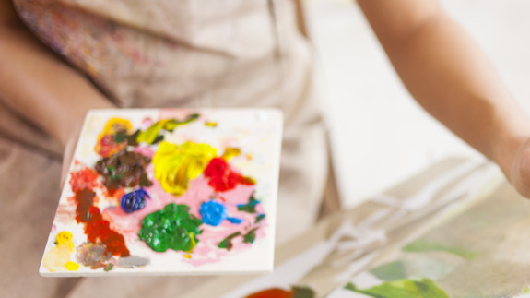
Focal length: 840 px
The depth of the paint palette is 54.3 cm.
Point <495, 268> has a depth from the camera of 57.9 cm.
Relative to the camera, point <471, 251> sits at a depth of 61.1 cm.
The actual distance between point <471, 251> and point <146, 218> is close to 23.1 cm.
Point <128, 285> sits 62.6 cm from the camera.
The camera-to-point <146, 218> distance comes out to 53.0 cm.
